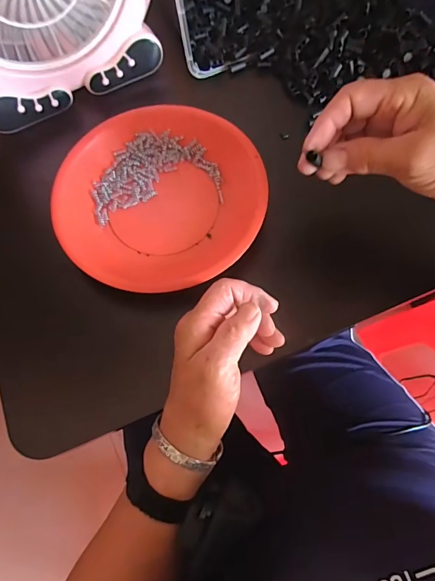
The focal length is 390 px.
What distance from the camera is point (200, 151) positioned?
15.61 inches

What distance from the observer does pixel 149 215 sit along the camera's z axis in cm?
38.5

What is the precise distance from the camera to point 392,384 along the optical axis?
0.498 m

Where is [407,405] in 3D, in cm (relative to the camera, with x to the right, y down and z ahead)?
(23.6, 14.3, 48.3)

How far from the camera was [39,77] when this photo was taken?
15.40 inches

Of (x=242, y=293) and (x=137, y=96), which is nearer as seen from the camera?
(x=242, y=293)

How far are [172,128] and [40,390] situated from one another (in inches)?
11.06

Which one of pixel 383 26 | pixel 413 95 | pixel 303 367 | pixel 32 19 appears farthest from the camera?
pixel 303 367

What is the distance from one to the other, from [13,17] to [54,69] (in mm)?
61

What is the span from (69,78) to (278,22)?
23.7 cm

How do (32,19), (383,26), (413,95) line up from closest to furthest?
(413,95)
(32,19)
(383,26)

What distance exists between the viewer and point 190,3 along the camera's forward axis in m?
0.424

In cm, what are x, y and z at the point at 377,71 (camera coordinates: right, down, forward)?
(16.8, -23.0, 40.9)

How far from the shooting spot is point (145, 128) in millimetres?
395

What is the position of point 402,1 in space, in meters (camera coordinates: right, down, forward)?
(0.205, -0.320, 0.433)

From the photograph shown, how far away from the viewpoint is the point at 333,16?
0.425 meters

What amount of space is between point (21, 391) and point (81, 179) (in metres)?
0.203

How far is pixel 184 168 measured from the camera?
39.3 cm

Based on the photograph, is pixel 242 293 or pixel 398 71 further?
pixel 398 71

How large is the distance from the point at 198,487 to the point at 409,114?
28.8 centimetres

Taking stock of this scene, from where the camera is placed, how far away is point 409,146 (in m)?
0.244

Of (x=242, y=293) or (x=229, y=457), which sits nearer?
(x=242, y=293)
